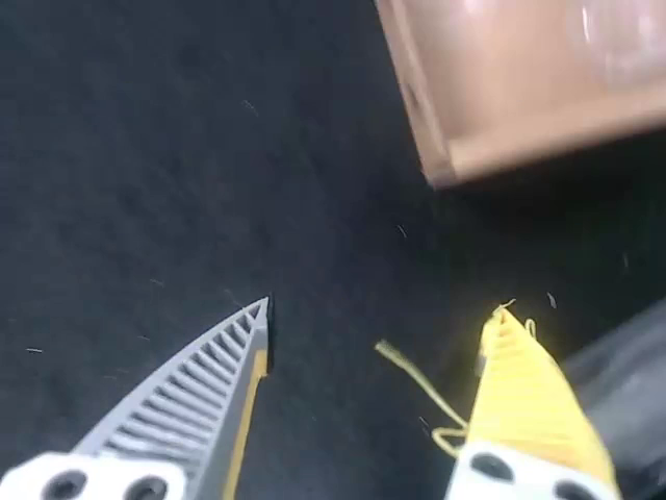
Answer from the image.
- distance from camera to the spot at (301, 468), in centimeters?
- That's 18.0cm.
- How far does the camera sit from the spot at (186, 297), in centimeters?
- That's 18.2cm.
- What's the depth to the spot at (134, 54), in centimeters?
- That's 18.3cm.
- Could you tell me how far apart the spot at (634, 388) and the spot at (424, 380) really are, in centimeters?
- I'd say 7.2cm.
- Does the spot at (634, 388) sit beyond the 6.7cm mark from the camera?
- yes
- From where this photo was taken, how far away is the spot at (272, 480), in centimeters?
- About 18.1cm from the camera.
